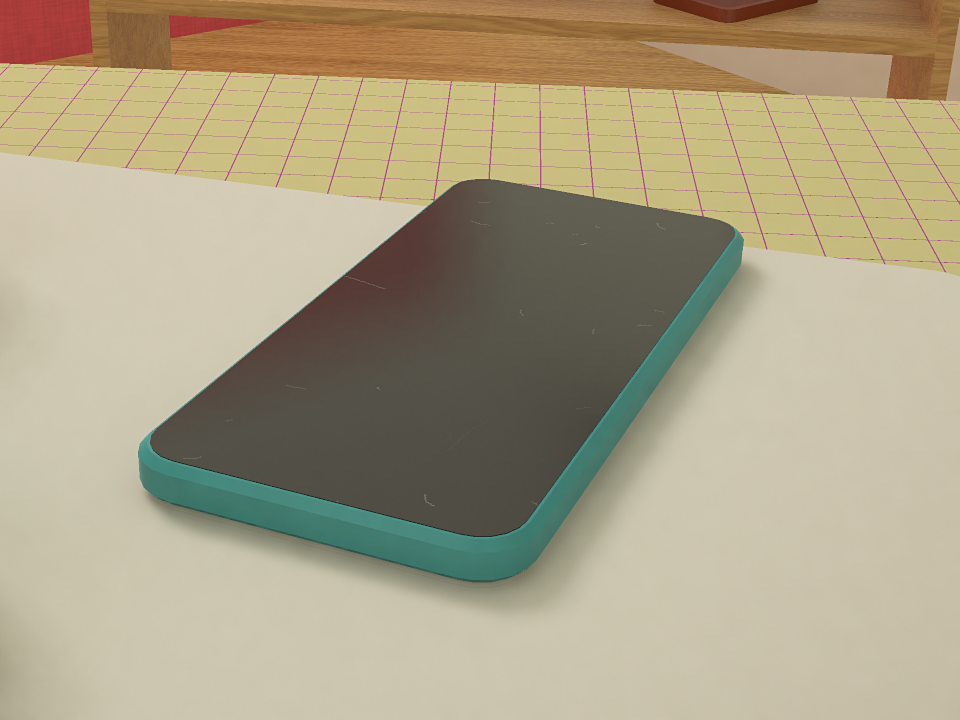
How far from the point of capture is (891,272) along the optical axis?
0.37m

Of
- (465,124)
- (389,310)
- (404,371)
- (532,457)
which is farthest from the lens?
(465,124)

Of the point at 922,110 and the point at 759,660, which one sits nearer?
the point at 759,660

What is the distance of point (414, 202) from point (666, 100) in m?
0.11

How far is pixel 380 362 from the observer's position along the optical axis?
30.1 centimetres

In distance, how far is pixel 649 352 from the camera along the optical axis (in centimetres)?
30.9

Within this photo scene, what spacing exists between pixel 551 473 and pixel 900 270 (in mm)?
134

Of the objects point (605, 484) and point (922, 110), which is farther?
point (922, 110)

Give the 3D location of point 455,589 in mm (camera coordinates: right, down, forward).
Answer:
(-4, 35, 253)

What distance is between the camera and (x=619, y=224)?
36.4 centimetres

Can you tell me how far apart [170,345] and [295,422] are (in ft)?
0.17

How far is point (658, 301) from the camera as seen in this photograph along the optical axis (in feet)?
1.08

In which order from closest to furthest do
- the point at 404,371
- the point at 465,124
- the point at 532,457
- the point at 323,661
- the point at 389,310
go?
the point at 323,661 < the point at 532,457 < the point at 404,371 < the point at 389,310 < the point at 465,124

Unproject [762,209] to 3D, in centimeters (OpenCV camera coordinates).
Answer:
(6.8, -3.6, 39.9)

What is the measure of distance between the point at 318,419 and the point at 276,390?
1.3cm

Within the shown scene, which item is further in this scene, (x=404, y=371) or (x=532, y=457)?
(x=404, y=371)

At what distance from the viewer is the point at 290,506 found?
26.0 centimetres

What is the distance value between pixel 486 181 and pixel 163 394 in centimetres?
11.1

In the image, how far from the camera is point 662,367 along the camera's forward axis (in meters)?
0.31

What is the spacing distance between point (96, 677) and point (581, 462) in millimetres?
87

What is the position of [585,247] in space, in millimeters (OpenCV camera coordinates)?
(22, -24, 352)

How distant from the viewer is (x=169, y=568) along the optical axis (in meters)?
0.26

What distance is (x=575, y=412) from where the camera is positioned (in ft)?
0.94
